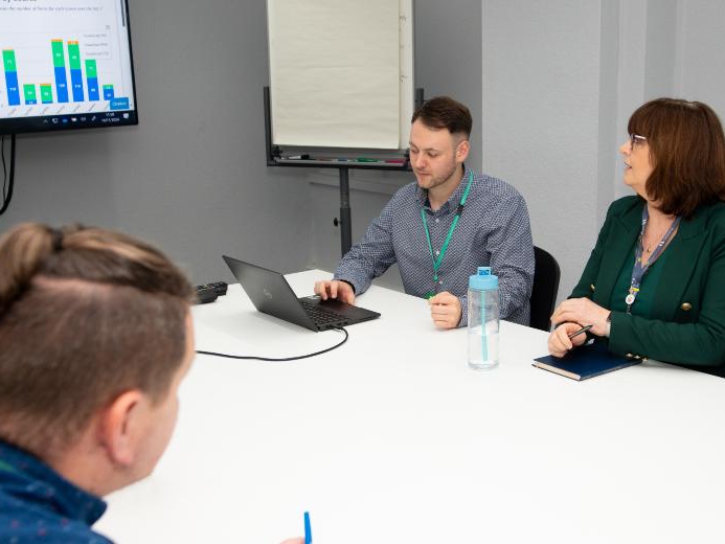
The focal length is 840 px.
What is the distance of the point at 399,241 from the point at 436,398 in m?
1.13

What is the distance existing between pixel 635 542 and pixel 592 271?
1.15m

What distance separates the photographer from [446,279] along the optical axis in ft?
9.00

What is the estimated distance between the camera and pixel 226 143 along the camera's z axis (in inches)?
184

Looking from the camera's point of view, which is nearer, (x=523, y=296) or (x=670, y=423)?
(x=670, y=423)

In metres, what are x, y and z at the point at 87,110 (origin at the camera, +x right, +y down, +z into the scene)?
(-1.24, -0.73, 3.78)

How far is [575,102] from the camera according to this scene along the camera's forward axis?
10.5 feet

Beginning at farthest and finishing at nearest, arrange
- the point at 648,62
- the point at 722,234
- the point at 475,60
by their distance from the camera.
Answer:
the point at 475,60, the point at 648,62, the point at 722,234

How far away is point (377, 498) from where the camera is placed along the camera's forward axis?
135 cm

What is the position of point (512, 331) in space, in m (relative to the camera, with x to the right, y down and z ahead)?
(0.39, 0.16, 2.22)

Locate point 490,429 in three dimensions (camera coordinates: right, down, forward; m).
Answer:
(0.24, 0.30, 1.60)

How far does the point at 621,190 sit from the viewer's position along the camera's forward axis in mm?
3238

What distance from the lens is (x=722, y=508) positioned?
1284 millimetres

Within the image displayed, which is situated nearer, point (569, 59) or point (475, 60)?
point (569, 59)

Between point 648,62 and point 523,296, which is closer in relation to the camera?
point 523,296

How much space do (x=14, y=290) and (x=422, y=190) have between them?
216 centimetres

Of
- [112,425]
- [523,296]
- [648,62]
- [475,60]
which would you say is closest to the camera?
[112,425]

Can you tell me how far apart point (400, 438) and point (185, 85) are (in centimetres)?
333

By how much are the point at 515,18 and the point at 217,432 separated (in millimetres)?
2364

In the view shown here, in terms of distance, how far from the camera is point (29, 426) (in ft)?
2.39

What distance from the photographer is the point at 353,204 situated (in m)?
4.70

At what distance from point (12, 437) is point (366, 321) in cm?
165

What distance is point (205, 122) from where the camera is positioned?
4.59 m
